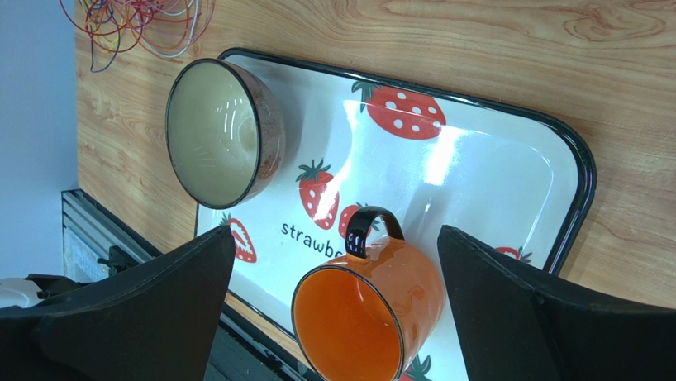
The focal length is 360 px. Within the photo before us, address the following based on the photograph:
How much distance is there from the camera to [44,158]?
64.4 cm

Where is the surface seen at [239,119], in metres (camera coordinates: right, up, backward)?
(-0.098, 0.071, -0.353)

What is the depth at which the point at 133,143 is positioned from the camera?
51.7 centimetres

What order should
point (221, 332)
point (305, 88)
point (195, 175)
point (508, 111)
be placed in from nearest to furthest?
1. point (508, 111)
2. point (305, 88)
3. point (195, 175)
4. point (221, 332)

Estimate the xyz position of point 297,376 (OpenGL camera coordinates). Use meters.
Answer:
(-0.047, -0.214, -0.408)

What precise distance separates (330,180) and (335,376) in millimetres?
158

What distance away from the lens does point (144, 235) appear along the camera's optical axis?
54.0 cm

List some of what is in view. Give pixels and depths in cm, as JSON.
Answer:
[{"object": "bowl", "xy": [213, 130], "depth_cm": 35.6}, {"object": "mug", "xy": [362, 326], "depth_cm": 28.9}]

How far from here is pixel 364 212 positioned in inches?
9.12

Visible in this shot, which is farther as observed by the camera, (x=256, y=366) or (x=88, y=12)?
(x=88, y=12)

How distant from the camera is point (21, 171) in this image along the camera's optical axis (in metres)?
0.628

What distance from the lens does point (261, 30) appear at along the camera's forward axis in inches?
13.62

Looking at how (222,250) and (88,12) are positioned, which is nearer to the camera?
(222,250)

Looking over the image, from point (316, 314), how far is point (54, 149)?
660 mm

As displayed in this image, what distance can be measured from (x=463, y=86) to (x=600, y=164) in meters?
0.098

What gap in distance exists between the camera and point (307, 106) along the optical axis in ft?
1.064

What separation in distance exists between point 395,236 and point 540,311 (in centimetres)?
20.0

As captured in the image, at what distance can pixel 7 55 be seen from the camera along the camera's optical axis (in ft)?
1.806
